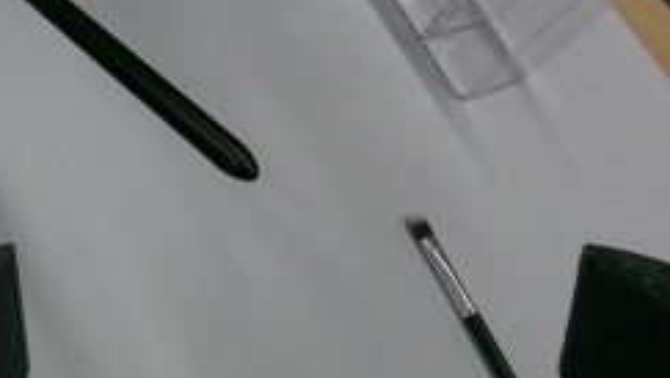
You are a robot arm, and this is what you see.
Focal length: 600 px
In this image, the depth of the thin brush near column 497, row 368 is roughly 0.28 metres.
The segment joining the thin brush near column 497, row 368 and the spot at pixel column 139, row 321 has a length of 0.16 metres.
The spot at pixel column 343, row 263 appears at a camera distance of 0.27 metres.
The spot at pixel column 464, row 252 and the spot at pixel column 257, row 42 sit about 0.15 metres from each other.
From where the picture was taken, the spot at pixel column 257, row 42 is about 0.31 metres away.
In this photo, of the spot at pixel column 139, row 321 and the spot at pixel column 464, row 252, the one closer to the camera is the spot at pixel column 139, row 321.
